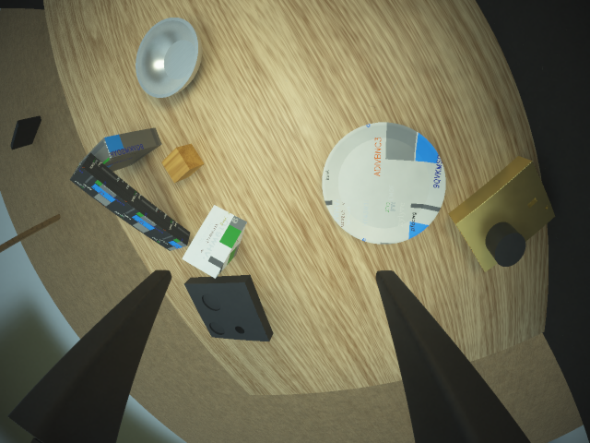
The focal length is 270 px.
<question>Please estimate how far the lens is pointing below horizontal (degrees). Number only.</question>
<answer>63</answer>
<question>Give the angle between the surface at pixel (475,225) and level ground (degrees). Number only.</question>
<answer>0</answer>
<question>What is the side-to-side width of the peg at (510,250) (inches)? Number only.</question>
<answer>2</answer>
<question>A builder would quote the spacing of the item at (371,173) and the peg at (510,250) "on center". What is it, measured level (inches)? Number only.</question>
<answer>7</answer>
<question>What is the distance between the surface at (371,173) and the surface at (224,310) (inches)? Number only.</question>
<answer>13</answer>
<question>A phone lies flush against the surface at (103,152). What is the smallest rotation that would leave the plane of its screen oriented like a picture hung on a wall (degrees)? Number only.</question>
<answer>89</answer>
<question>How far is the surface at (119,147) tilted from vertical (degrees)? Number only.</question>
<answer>0</answer>
